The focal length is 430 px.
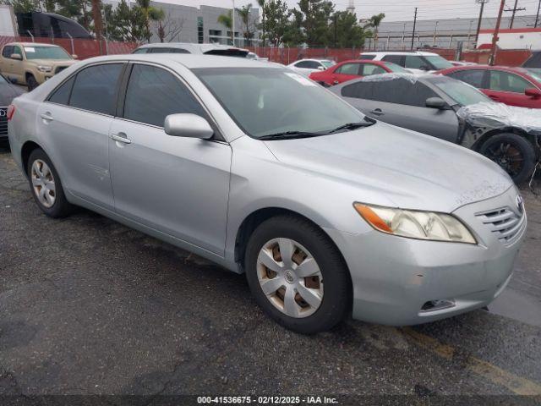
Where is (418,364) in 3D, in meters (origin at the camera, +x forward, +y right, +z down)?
(2.35, 0.81, 0.88)

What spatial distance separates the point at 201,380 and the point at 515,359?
1.72m

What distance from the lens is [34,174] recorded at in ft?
14.0

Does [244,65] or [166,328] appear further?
[244,65]

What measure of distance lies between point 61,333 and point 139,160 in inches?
48.6

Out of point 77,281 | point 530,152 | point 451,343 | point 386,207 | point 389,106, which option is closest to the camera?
point 386,207

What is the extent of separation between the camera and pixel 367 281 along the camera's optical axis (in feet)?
7.11

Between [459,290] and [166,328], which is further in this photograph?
[166,328]

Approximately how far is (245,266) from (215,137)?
0.84 metres

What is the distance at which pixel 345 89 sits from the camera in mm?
6988

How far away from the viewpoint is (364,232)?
6.96ft

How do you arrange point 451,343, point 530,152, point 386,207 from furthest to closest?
1. point 530,152
2. point 451,343
3. point 386,207

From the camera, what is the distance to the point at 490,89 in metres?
8.52

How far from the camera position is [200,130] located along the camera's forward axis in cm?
263

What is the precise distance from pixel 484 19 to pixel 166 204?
8921 centimetres

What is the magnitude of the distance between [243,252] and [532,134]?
14.8ft

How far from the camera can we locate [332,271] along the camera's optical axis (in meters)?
2.26

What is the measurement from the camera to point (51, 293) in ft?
9.73

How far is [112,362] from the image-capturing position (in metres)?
2.33

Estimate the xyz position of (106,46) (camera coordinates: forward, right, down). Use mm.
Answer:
(22750, -8677, -8276)

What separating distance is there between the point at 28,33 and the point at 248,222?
25071mm

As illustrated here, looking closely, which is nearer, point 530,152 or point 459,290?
point 459,290

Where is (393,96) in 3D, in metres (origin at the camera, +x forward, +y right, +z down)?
(6.44, 1.84, -1.58)
